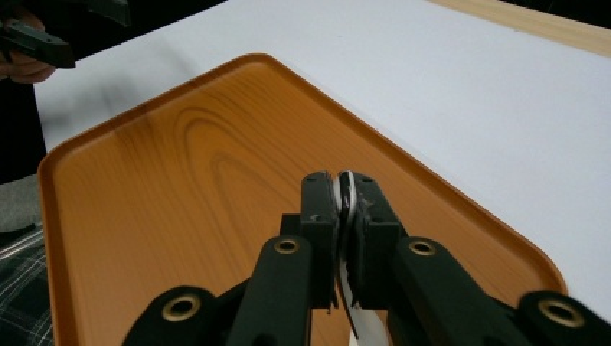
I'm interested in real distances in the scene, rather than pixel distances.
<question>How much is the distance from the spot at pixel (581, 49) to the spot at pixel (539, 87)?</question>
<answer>0.079 m.</answer>
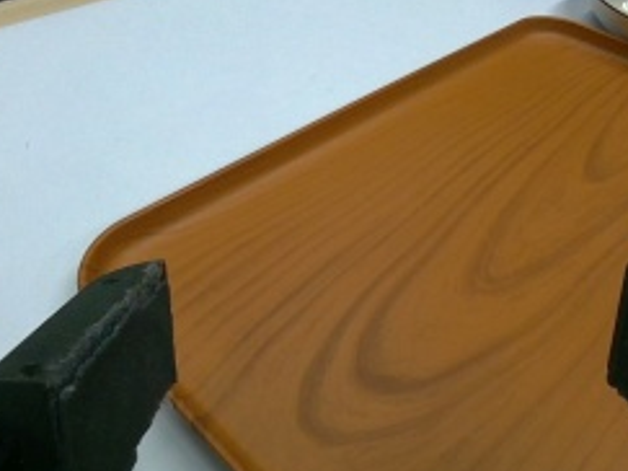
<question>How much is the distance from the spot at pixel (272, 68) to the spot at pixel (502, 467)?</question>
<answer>0.274 m.</answer>
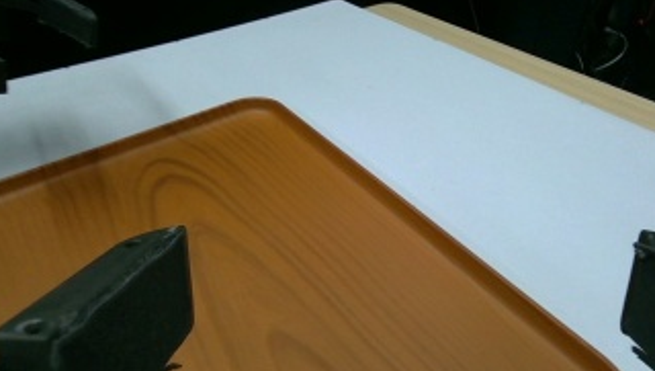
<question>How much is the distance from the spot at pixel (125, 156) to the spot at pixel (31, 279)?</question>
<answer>0.129 m.</answer>
